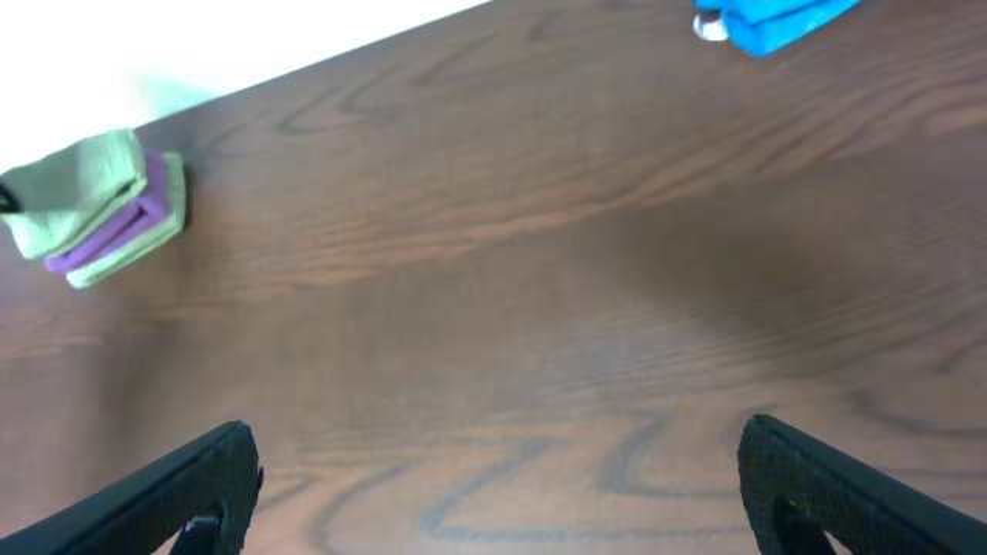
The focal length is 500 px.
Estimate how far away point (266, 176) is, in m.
0.597
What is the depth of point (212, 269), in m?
0.555
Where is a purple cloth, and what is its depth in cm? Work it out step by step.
Pixel: (142, 215)
Endpoints: (76, 269), (165, 175)
Size in pixels = sqrt((165 - 76)**2 + (269 - 175)**2) = 129 px
Physical size ~ 14.5 cm
Depth = focal length * physical size / size in pixels = 500 * 14.5 / 129 = 56.2 cm
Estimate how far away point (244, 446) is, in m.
0.094
